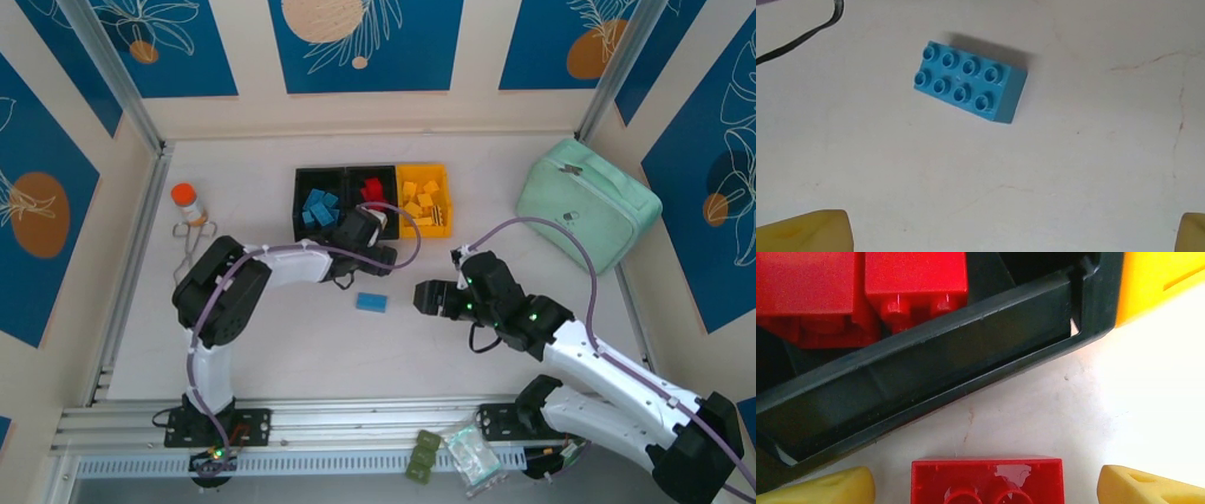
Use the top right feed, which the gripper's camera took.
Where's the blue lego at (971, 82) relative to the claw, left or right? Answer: left
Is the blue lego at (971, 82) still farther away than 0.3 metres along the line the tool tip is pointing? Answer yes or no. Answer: no
